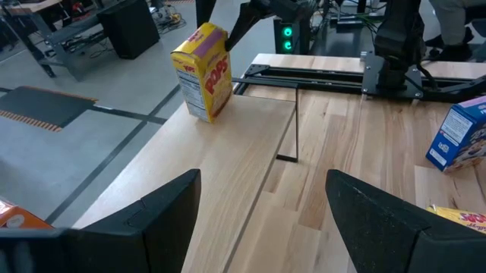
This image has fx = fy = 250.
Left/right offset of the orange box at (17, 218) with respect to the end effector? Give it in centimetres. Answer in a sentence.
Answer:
The TCP must translate sideways to align with the orange box at (17, 218), by 17.0 cm to the left.
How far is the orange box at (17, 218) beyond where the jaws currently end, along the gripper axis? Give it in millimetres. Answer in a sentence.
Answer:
Along the gripper's pointing direction, the orange box at (17, 218) lies ahead of the fingertips by 44 mm.
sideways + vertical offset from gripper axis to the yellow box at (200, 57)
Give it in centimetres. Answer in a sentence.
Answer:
To center the yellow box at (200, 57) on the tool axis, the gripper moves 6.7 cm to the left and 4.6 cm up.
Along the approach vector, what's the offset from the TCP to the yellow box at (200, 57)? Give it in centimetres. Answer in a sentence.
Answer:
Moving straight along its axis, the tool tip reaches the level of the yellow box at (200, 57) after 22.8 cm.
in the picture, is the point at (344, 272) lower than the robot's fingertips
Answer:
Yes.
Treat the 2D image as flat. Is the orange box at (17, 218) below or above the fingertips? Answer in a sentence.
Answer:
The orange box at (17, 218) appears below the fingertips in the 2D image.
